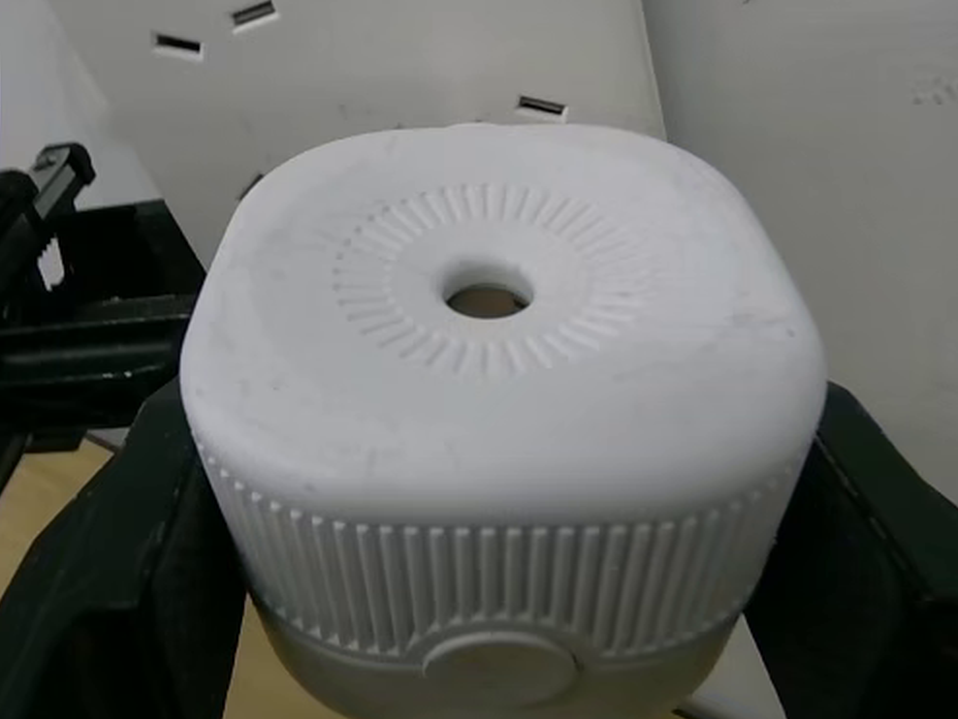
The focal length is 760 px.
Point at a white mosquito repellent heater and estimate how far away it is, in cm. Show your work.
Position in the image: (505, 376)
Opposite edges: (192, 429), (813, 429)
Apparent span = 813 - 192 = 621 px
Physical span ≈ 5.1 cm
Depth = focal length * physical span / apparent span = 760 * 5.1 / 621 = 6.2 cm
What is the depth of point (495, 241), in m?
0.080
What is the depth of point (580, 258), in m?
0.076
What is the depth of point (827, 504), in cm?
6.9
